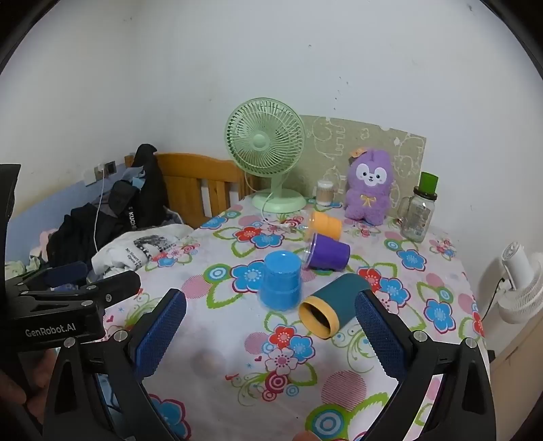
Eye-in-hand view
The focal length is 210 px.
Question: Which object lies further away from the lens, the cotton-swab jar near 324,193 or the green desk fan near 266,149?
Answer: The cotton-swab jar

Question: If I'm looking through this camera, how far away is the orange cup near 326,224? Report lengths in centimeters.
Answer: 44.5 cm

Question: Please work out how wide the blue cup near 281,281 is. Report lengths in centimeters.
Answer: 5.8 cm

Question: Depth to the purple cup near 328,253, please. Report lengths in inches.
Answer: 14.1 in

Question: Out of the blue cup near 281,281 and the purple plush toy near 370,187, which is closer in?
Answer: The blue cup

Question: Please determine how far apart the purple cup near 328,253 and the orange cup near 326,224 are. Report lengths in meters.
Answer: 0.106 m

